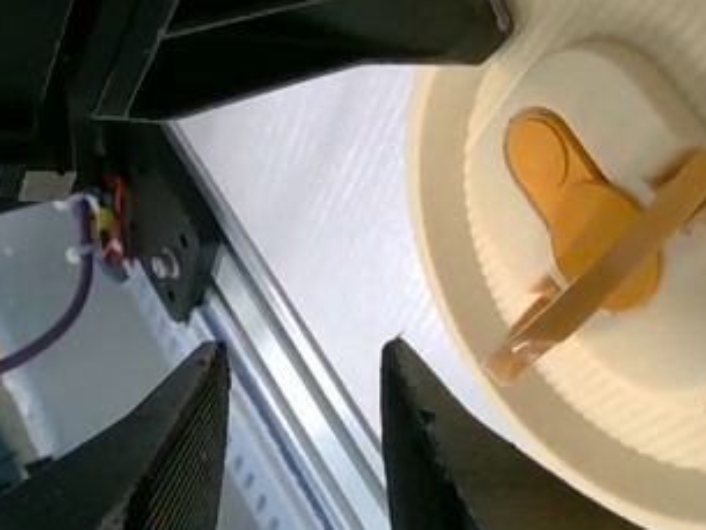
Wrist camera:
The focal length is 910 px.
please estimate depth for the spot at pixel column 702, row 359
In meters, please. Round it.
around 0.16 meters

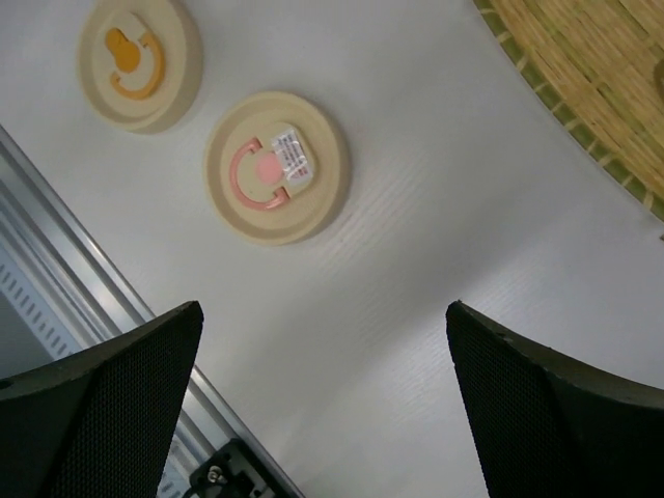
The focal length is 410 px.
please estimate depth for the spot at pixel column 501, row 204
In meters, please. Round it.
around 0.28 meters

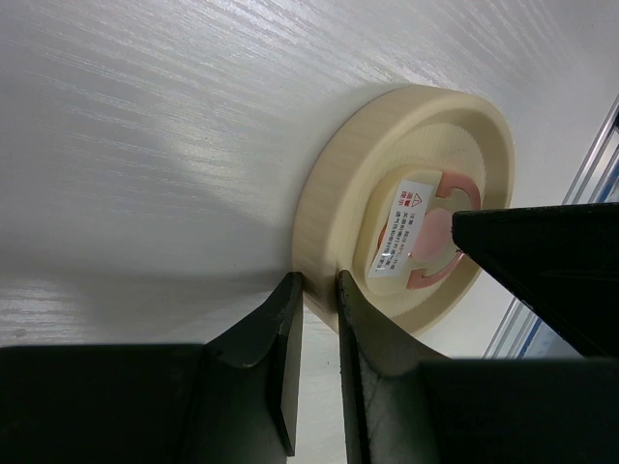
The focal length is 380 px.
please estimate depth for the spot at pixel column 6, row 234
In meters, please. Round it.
around 0.09 meters

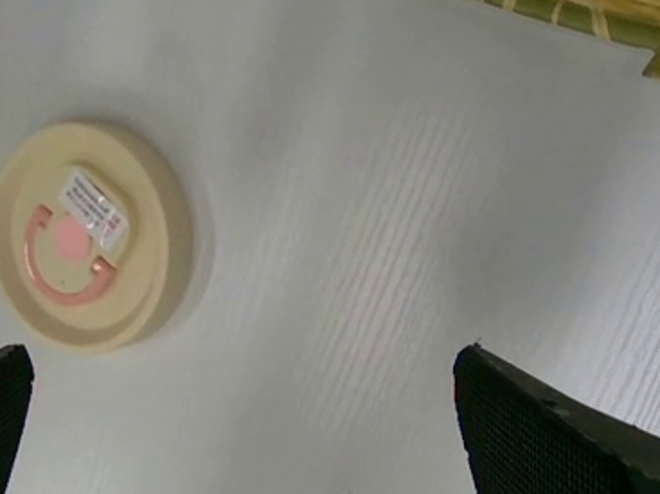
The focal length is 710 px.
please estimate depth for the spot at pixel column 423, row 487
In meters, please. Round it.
around 0.31 meters

